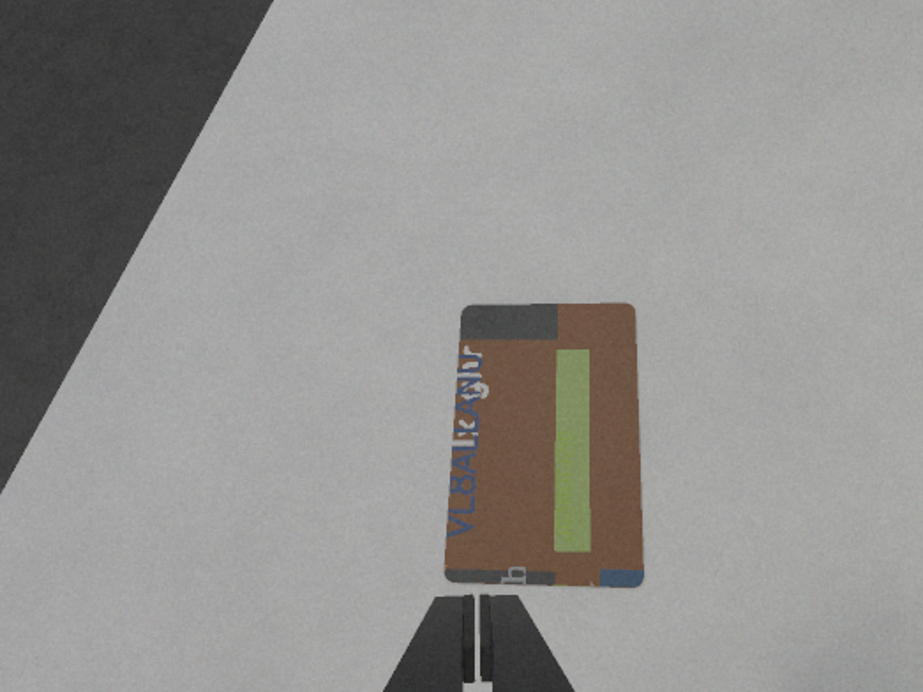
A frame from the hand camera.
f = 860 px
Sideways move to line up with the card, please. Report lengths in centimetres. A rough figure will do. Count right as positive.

2

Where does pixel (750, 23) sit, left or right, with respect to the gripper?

right

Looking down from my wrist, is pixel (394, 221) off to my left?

yes

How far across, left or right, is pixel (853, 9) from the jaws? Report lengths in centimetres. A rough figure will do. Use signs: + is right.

14

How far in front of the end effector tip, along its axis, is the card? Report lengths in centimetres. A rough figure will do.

10

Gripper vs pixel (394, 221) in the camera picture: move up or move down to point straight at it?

up

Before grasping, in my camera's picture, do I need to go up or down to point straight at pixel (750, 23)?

up

